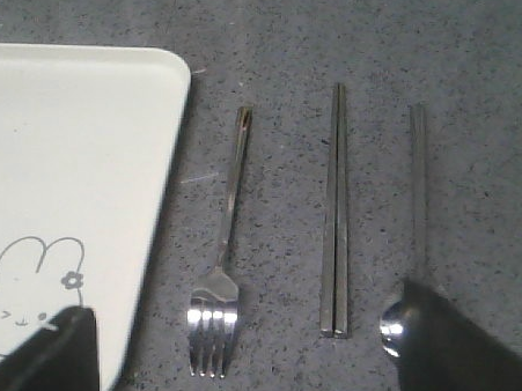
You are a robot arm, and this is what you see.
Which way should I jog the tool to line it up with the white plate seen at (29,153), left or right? left
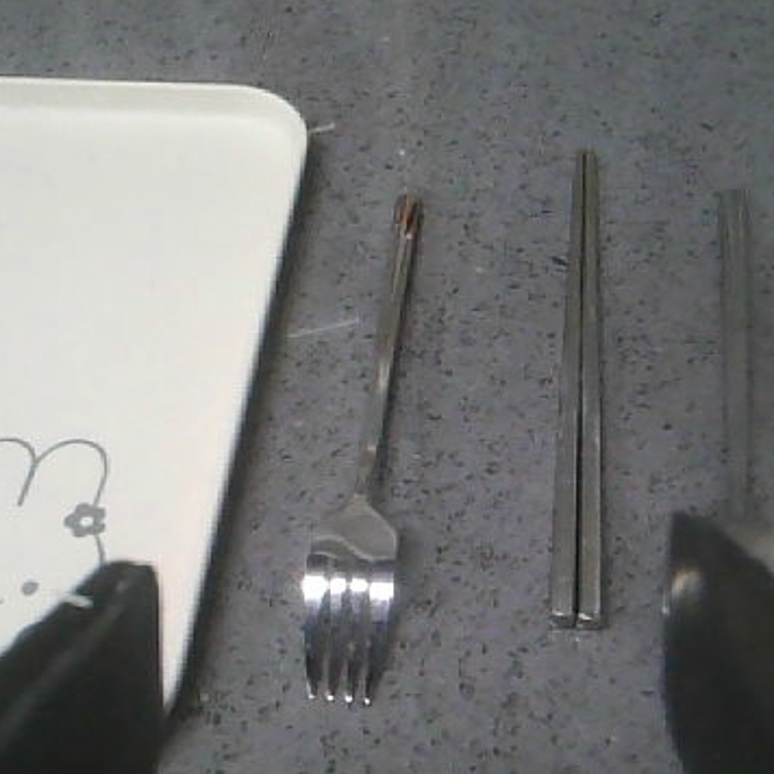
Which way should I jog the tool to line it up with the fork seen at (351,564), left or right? left
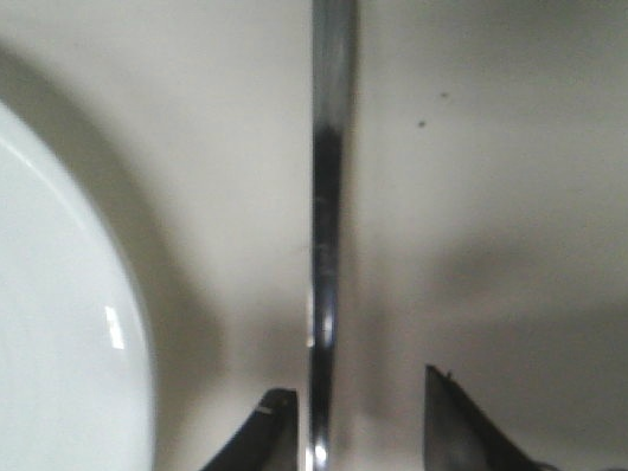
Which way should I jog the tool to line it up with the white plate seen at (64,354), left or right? left
